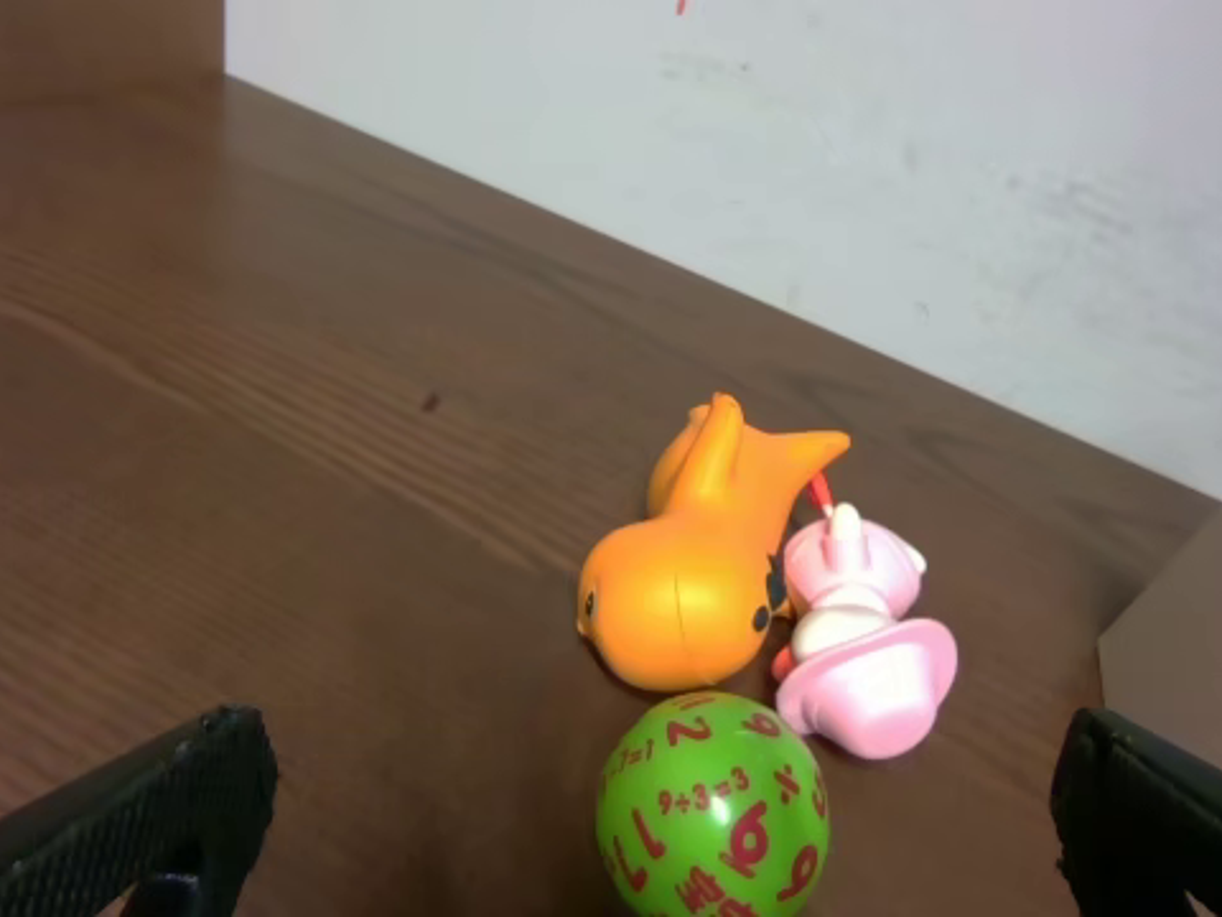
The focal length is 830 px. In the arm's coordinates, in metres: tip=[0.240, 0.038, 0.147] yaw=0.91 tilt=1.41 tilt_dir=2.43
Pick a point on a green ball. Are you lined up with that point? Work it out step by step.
Green ball: at (714, 826)
Going straight down, the gripper lands: below the image
Error right in the image ≈ 0.052 m
Error up in the image ≈ 0.059 m
Image right, in the arm's axes = (cos(yaw), sin(yaw)) = (cos(0.91), sin(0.91)) = (0.614, 0.790)
Image up, in the arm's axes = (-sin(yaw), cos(yaw)) = (-0.790, 0.614)
Move = error right * image right + error up * image up = 0.052 * (0.614, 0.790) + 0.059 * (-0.790, 0.614) = (-0.015, 0.077) m
New position = tip + move = (0.240, 0.038) + (-0.015, 0.077) = (0.225, 0.115) m
Distance to move = sqrt((-0.015)^2 + 0.077^2) = 0.078 m
Lined up (within 0.02 m)? 0.078 >= 0.02, so no
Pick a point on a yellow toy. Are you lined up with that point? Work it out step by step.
Yellow toy: at (681, 599)
Going straight down, the gripper lands: below the image
Error right in the image ≈ 0.044 m
Error up in the image ≈ 0.138 m
Image right, in the arm's axes = (cos(yaw), sin(yaw)) = (cos(0.91), sin(0.91)) = (0.614, 0.790)
Image up, in the arm's axes = (-sin(yaw), cos(yaw)) = (-0.790, 0.614)
Move = error right * image right + error up * image up = 0.044 * (0.614, 0.790) + 0.138 * (-0.790, 0.614) = (-0.082, 0.119) m
New position = tip + move = (0.240, 0.038) + (-0.082, 0.119) = (0.158, 0.157) m
Distance to move = sqrt((-0.082)^2 + 0.119^2) = 0.145 m
Lined up (within 0.02 m)? 0.145 >= 0.02, so no
